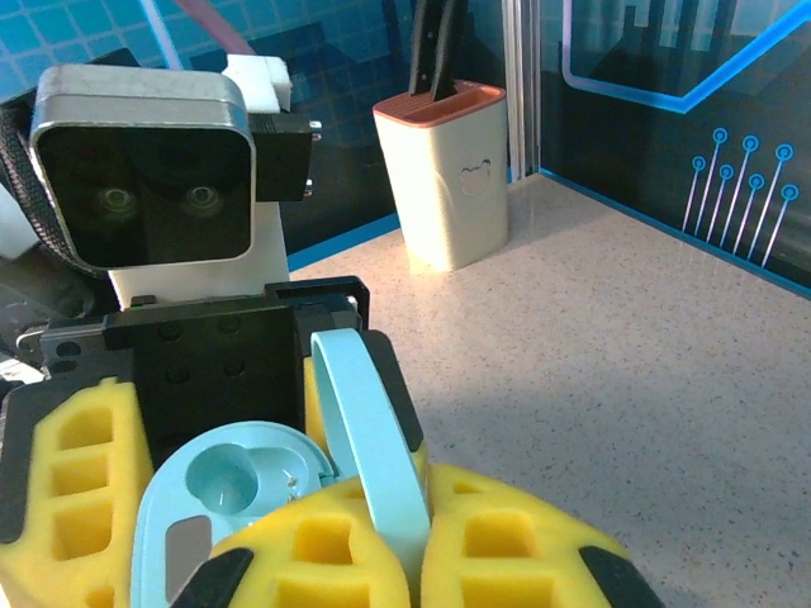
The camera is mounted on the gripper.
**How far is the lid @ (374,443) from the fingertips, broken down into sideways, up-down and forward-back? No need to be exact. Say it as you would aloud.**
left by one centimetre, up by two centimetres, back by one centimetre

